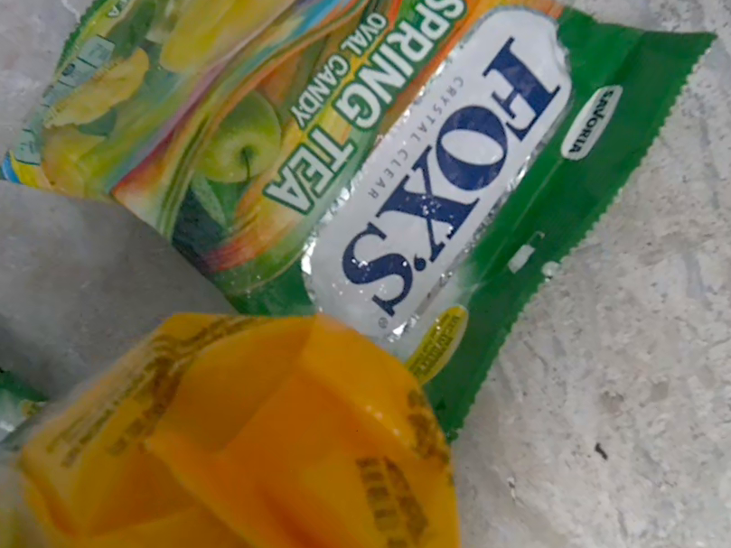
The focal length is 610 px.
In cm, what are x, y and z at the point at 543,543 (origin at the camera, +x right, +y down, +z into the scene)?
(5.1, 7.2, 16.7)

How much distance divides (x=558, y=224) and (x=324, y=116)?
65 millimetres

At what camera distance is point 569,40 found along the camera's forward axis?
0.166m

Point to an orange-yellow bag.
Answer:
(212,547)

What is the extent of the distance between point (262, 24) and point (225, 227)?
0.174ft

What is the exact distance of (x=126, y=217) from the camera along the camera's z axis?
21.9 cm

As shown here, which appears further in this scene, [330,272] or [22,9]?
[22,9]

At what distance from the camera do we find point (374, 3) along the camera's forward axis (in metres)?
0.164

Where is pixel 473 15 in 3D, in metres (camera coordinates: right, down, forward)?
(0.029, -0.064, 0.164)

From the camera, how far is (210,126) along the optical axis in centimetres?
15.4

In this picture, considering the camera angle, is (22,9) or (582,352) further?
(22,9)

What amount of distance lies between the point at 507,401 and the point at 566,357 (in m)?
0.021

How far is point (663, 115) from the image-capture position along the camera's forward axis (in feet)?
0.510

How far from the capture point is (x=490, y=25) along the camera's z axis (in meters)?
0.164

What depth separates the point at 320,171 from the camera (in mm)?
154

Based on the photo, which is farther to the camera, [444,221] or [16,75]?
[16,75]

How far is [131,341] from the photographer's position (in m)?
0.209

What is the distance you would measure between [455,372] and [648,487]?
0.222 ft
